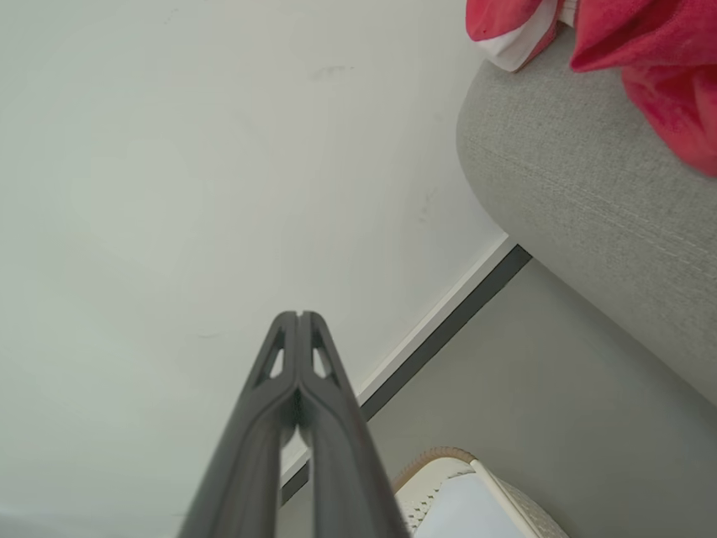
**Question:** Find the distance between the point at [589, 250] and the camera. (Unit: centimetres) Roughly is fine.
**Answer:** 28 cm

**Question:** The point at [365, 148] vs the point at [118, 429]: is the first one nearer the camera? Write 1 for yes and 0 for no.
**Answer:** 1

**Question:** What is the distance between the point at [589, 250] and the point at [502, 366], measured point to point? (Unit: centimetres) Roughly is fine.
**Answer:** 43 cm

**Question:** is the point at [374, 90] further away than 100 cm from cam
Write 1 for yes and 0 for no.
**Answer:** 0

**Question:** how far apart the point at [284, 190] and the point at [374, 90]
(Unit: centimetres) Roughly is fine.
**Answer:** 17 cm

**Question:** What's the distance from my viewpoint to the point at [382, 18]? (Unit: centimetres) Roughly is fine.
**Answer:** 51 cm

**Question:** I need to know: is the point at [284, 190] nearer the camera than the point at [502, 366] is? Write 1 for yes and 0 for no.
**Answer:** 1

